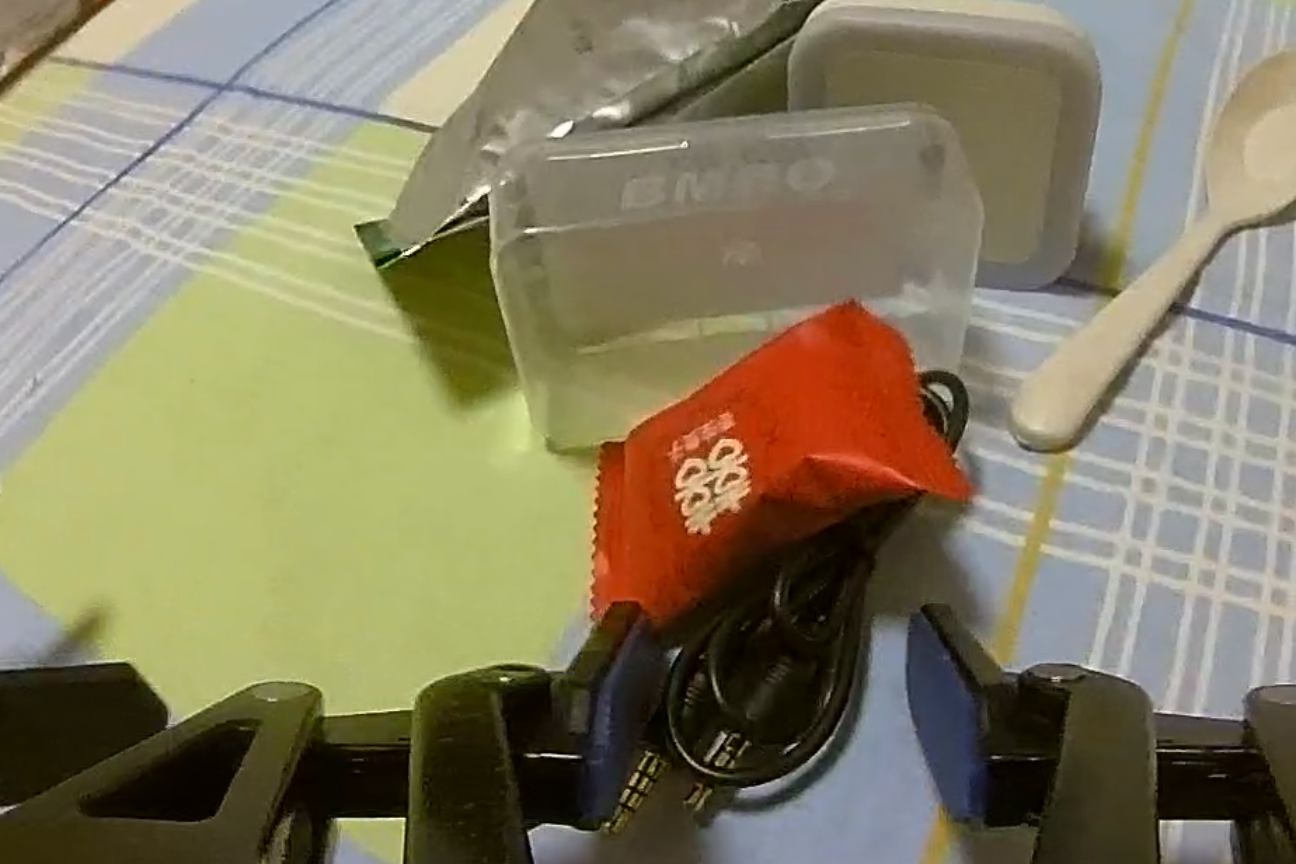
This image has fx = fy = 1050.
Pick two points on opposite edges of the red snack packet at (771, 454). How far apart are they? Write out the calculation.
Actual size ≈ 6.1 cm
Endpoints: (591, 529), (927, 391)
Size in pixels = √((927 − 591)² + (529 − 391)²) = 363 px
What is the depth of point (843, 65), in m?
0.201
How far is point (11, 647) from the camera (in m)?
0.163
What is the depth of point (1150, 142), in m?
0.263
